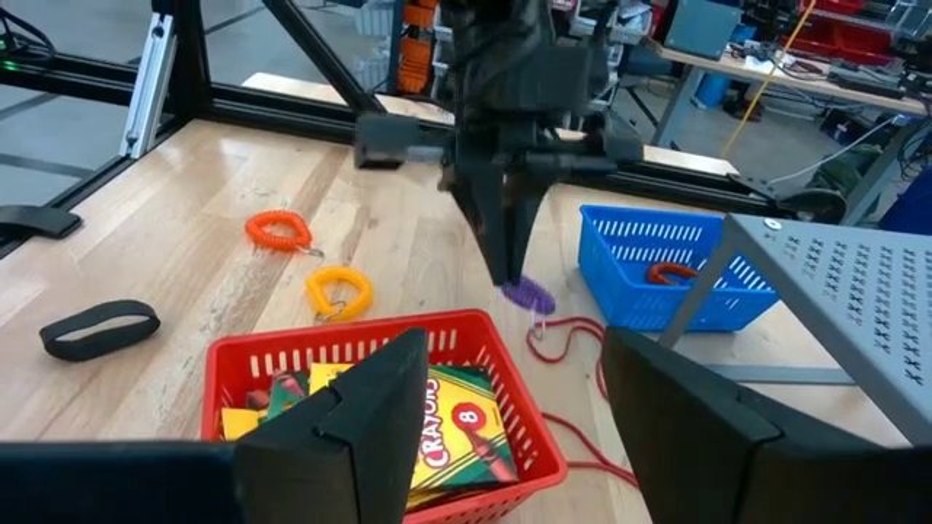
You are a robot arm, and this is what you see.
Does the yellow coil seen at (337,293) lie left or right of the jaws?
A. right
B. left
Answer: B
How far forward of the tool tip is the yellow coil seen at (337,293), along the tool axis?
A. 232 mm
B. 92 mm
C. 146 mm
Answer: A
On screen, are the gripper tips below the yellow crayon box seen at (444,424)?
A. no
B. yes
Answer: A
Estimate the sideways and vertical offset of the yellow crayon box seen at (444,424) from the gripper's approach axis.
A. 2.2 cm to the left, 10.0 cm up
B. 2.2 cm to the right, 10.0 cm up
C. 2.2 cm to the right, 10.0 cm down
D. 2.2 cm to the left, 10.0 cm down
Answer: D
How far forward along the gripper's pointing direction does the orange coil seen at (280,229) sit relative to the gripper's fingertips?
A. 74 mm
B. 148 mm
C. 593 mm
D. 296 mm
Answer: D
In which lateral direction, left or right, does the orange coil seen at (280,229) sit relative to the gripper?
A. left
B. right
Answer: A
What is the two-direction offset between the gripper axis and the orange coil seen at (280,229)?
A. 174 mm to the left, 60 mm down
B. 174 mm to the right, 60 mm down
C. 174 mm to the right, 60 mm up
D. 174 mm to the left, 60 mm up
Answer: A
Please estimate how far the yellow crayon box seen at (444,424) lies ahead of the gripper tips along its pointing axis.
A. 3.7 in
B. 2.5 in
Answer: A
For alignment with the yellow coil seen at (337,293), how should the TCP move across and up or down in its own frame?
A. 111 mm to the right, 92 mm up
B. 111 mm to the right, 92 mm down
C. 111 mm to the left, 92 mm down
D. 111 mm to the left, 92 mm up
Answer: C
